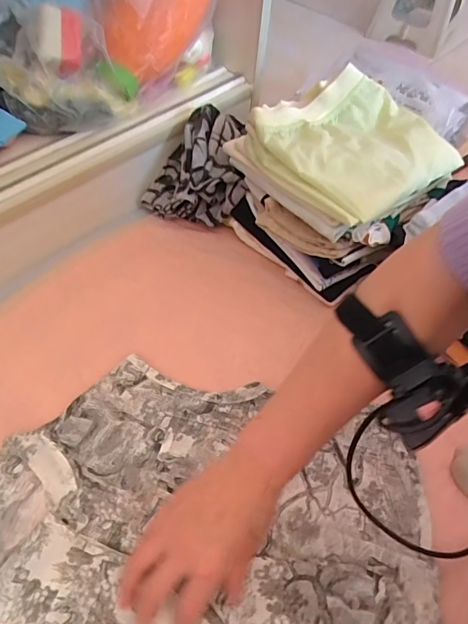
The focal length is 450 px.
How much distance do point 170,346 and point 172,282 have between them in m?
0.092

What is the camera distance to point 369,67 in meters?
0.661

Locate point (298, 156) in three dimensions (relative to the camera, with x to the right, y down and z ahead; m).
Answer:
(0.073, -0.176, 0.511)

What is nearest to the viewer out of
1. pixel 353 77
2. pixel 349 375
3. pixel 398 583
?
pixel 349 375

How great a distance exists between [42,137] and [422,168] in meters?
0.465

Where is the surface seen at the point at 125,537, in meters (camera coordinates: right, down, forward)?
(-0.096, 0.201, 0.404)

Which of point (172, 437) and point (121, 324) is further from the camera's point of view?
point (121, 324)

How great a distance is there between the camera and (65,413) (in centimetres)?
46.4

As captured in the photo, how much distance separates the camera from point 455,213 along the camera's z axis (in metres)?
0.283

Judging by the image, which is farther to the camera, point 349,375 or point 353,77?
point 353,77

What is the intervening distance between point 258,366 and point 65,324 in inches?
9.15

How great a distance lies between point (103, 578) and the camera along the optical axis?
1.251ft

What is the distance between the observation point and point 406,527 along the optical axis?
427 millimetres

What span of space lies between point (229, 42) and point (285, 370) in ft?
1.669

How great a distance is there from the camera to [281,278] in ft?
2.004

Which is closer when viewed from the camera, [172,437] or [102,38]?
[172,437]

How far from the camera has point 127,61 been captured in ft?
1.808

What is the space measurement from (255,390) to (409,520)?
7.58 inches

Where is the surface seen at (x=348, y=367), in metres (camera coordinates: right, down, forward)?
(0.077, 0.038, 0.307)

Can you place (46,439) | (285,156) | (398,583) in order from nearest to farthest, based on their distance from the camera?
(398,583) → (46,439) → (285,156)

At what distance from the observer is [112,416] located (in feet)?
1.546

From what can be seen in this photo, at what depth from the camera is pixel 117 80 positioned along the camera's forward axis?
56.6cm

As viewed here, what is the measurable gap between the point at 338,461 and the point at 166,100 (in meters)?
0.518
